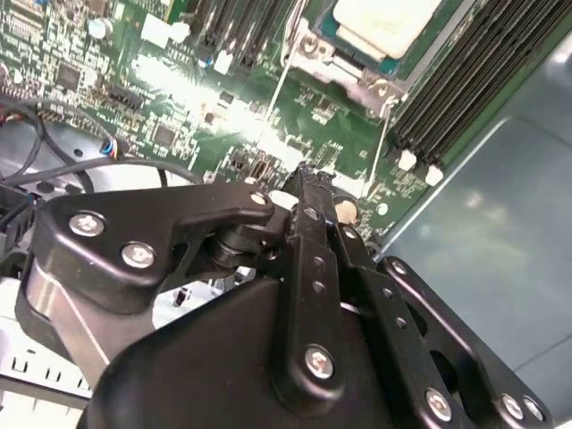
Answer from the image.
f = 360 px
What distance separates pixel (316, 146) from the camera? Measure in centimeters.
21.6
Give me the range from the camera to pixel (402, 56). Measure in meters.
0.182
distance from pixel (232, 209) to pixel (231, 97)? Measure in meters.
0.118
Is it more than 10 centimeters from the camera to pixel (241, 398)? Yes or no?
No
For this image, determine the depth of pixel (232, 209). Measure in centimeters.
10.2
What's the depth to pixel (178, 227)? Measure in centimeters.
8.5
